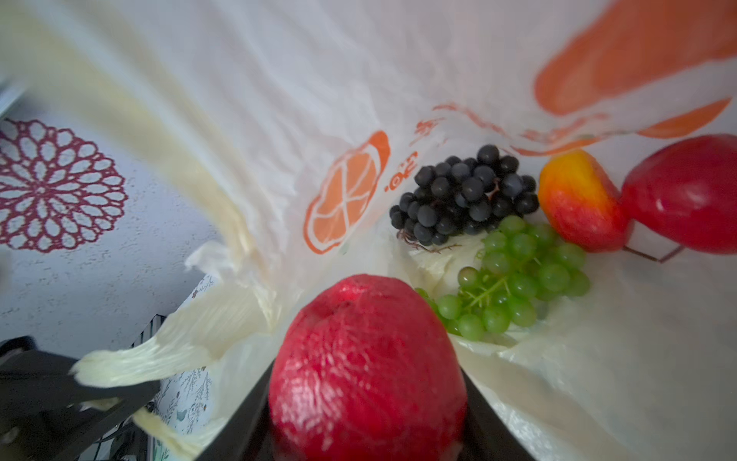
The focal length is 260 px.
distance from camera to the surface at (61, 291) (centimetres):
48.3
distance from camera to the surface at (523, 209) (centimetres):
22.0
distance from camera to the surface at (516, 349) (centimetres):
19.8
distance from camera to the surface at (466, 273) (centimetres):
22.0
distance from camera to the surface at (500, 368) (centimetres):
19.8
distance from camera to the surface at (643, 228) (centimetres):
19.0
